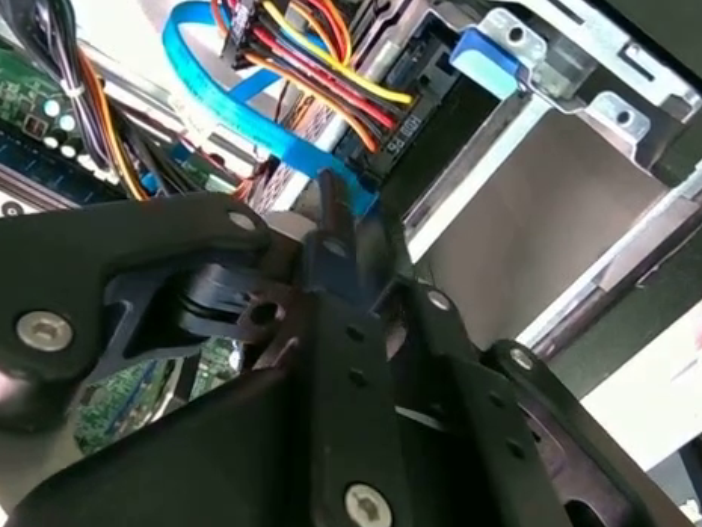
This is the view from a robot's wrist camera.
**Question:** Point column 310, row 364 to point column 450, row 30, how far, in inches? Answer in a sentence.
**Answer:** The segment joining point column 310, row 364 and point column 450, row 30 has a length of 4.0 inches.

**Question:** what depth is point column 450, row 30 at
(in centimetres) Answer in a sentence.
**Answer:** Point column 450, row 30 is at a depth of 15.2 centimetres.

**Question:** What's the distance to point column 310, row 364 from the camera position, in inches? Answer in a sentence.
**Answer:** Point column 310, row 364 lies at roughly 3.4 inches from the camera.

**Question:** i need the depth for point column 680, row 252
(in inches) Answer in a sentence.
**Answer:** From the lens, point column 680, row 252 is about 6.2 inches away.

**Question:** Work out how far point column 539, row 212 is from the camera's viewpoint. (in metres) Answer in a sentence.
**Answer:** In this image, the depth of point column 539, row 212 is roughly 0.244 metres.

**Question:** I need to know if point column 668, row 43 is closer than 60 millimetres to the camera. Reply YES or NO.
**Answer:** NO

